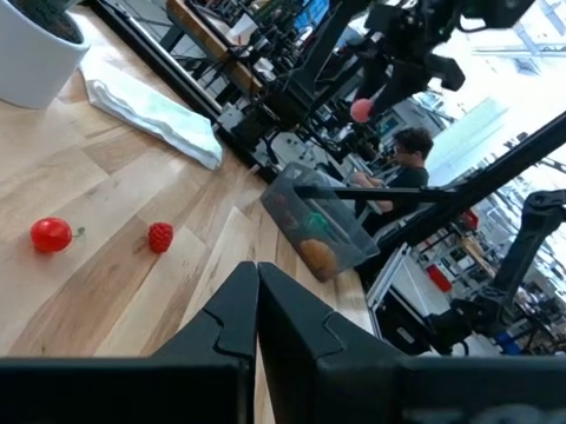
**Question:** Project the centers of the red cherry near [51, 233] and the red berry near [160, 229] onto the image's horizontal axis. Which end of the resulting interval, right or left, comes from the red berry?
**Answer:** right

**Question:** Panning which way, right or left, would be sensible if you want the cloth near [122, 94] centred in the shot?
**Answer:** left

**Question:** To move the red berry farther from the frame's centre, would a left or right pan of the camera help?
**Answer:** right

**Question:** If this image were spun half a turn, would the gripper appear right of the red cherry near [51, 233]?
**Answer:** no

